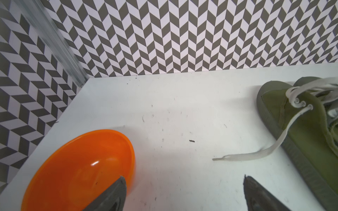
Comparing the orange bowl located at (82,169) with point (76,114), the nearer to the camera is the orange bowl located at (82,169).
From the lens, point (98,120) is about 26.6 cm away.
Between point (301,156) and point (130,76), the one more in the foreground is point (301,156).
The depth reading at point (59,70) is 35.7 cm.
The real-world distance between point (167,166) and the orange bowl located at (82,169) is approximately 13.1 cm.
